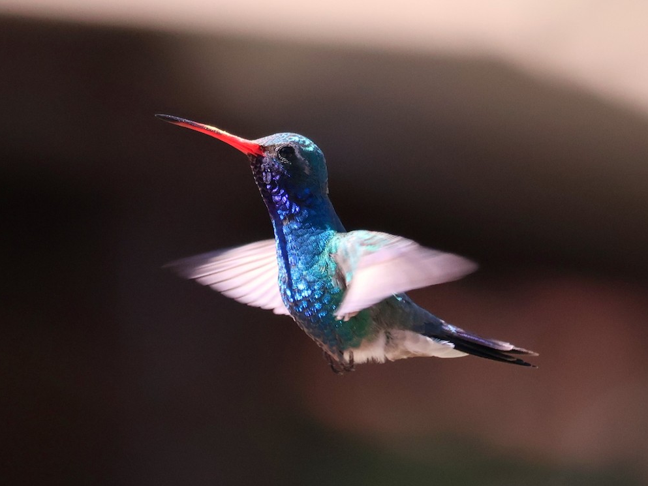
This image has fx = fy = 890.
- What length does the hummingbird near (x=334, y=267) have?
- About 8.6 cm.
